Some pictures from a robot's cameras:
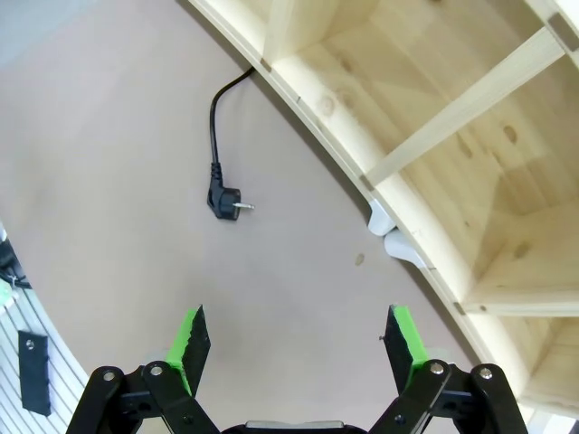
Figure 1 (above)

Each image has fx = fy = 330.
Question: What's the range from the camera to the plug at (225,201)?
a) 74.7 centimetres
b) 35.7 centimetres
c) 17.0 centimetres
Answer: b) 35.7 centimetres

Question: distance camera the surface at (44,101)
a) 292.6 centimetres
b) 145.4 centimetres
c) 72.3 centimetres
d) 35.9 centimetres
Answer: d) 35.9 centimetres

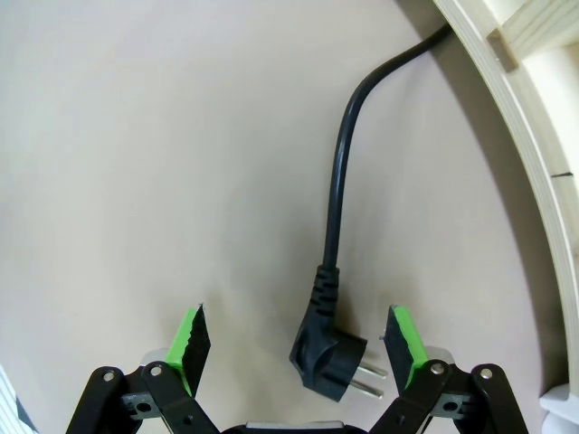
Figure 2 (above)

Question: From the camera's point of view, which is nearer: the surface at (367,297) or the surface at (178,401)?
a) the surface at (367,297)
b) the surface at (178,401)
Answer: b) the surface at (178,401)

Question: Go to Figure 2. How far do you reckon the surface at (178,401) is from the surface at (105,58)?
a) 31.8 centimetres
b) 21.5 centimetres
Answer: b) 21.5 centimetres

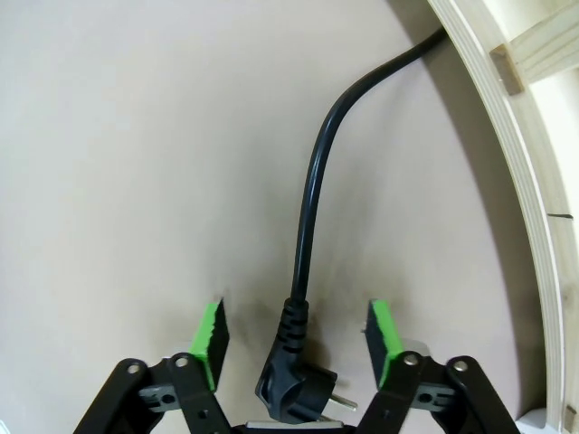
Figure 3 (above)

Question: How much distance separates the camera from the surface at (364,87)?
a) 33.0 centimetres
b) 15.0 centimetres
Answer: b) 15.0 centimetres

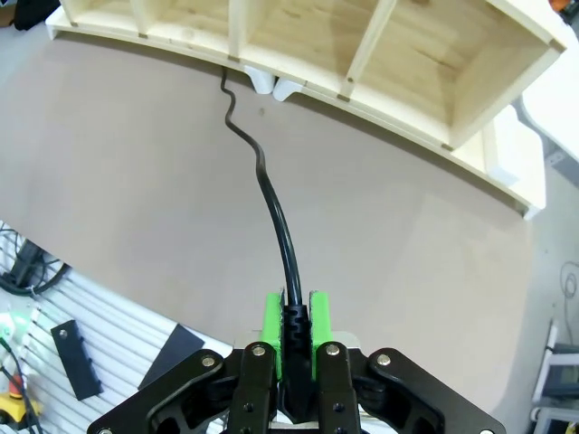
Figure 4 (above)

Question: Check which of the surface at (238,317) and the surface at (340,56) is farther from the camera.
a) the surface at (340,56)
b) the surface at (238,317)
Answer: a) the surface at (340,56)

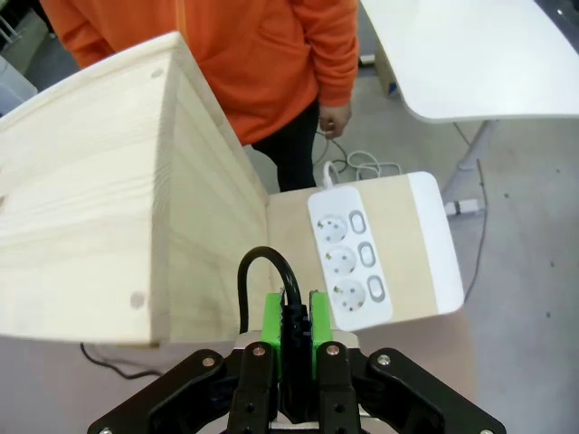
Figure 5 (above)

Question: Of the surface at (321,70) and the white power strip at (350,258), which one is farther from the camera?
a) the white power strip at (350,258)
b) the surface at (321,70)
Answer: b) the surface at (321,70)

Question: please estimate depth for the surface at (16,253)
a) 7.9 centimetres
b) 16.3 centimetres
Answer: b) 16.3 centimetres

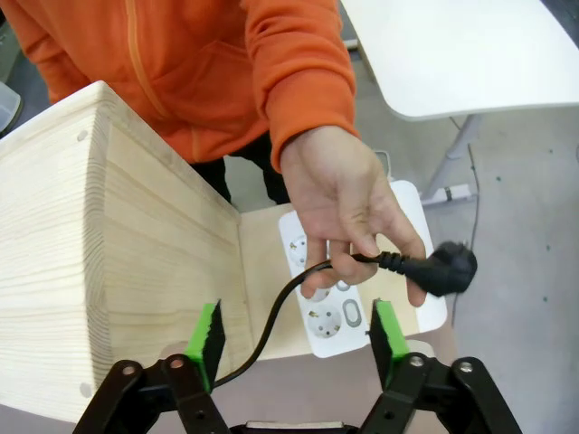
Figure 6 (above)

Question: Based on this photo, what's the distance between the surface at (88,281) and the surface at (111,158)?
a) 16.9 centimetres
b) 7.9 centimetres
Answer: b) 7.9 centimetres

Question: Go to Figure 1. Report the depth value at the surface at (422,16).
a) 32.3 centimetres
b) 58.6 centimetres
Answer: a) 32.3 centimetres

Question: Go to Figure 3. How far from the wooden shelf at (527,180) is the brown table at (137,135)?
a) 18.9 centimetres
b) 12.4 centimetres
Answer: a) 18.9 centimetres

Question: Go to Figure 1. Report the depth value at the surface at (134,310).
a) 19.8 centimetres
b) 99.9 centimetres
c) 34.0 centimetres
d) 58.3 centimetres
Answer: c) 34.0 centimetres

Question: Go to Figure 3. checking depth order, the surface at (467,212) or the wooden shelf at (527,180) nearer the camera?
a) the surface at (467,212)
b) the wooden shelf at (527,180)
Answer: b) the wooden shelf at (527,180)

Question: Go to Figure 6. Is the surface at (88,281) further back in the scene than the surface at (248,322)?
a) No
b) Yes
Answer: a) No

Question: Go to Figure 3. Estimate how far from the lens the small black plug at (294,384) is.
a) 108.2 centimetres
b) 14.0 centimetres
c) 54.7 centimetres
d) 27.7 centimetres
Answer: b) 14.0 centimetres

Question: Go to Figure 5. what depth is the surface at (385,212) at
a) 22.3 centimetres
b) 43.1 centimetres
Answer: b) 43.1 centimetres

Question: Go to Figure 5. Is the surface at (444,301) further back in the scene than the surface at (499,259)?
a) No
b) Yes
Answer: a) No

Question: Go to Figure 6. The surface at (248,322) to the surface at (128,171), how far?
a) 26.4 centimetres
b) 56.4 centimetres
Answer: a) 26.4 centimetres

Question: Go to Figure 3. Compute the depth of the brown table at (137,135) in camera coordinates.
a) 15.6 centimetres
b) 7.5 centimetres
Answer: a) 15.6 centimetres

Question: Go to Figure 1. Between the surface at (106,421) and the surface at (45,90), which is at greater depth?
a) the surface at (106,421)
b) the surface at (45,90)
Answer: b) the surface at (45,90)

